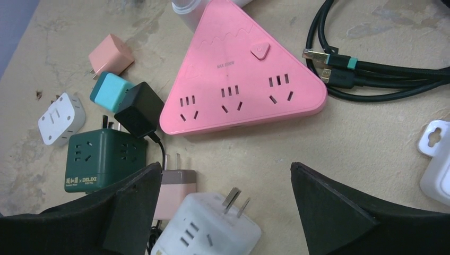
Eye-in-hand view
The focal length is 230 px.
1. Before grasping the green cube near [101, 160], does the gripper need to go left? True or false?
True
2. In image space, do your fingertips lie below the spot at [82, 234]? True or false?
False
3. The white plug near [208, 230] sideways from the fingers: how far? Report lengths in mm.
Left by 13mm
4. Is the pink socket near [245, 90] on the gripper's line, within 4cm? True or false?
True
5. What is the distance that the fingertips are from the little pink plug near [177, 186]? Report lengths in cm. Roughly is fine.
8cm
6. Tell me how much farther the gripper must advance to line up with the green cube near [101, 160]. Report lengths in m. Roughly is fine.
0.04m
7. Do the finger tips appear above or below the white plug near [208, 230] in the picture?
Above
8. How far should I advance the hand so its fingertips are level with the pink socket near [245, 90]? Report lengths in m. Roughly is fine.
0.07m
